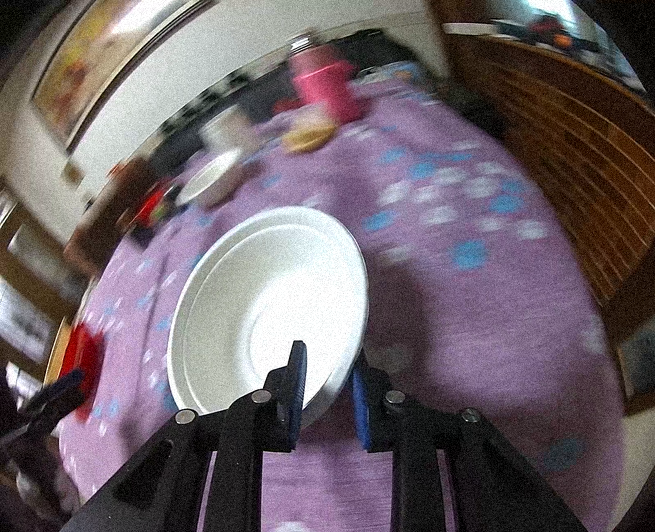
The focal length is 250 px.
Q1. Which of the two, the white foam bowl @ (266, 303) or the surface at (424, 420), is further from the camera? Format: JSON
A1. {"answer": "white foam bowl @ (266, 303)"}

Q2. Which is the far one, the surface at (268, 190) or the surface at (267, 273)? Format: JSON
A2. {"answer": "surface at (268, 190)"}

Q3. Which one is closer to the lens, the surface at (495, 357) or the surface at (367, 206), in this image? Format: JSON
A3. {"answer": "surface at (495, 357)"}

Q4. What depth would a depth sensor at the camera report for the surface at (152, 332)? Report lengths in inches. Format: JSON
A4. {"answer_in": 10.7}

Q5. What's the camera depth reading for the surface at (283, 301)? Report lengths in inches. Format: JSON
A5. {"answer_in": 7.3}

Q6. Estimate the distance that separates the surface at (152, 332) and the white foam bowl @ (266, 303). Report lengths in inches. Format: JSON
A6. {"answer_in": 8.1}

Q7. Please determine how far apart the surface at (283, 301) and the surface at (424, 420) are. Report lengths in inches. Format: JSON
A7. {"answer_in": 5.4}

